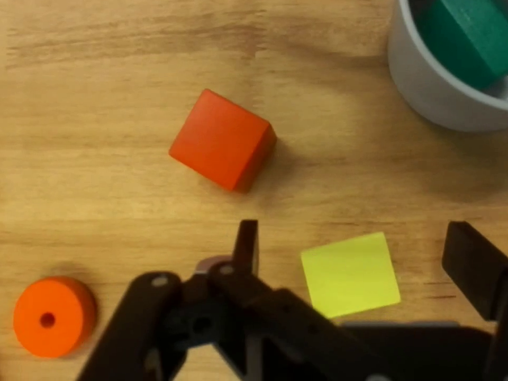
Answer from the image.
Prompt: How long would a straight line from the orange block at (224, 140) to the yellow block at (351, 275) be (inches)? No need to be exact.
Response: 3 in

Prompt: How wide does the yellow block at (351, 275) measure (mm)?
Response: 34 mm

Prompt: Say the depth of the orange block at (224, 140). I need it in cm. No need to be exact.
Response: 16 cm

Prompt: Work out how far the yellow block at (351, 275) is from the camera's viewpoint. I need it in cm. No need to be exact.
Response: 15 cm

